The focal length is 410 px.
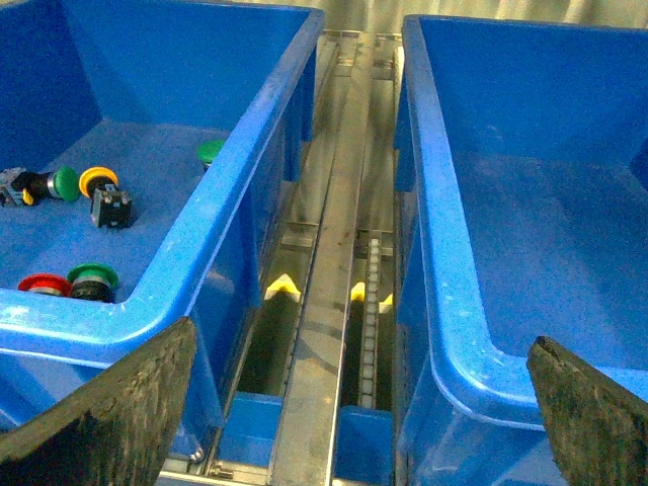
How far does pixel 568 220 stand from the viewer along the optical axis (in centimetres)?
48.4

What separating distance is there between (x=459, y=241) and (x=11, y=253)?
1.368 ft

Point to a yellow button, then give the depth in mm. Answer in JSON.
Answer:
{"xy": [99, 181], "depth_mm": 437}

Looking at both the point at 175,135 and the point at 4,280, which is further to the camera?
the point at 175,135

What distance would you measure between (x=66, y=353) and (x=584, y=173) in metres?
0.63

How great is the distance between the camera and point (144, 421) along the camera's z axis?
0.251ft

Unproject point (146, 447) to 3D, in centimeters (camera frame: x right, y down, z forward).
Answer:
(-3.5, 3.9, 7.8)

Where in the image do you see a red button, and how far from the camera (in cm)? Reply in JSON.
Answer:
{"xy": [44, 281], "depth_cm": 32.8}

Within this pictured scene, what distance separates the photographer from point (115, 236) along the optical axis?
41.1 cm

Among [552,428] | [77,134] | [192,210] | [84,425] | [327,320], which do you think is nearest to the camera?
[84,425]

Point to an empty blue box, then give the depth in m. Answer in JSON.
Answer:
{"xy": [446, 253], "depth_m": 0.172}

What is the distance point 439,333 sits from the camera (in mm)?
143

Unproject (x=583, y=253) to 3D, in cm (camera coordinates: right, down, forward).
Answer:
(28.6, 0.5, 44.1)

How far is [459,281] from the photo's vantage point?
16.0cm

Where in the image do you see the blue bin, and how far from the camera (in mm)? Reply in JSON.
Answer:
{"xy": [253, 132], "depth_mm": 245}

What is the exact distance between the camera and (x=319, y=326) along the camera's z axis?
316mm

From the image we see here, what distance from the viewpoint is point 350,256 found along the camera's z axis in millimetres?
382

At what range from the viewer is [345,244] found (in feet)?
1.30

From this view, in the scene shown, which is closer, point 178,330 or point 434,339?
point 178,330

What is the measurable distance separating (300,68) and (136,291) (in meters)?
0.27

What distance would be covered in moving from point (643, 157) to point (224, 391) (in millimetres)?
608
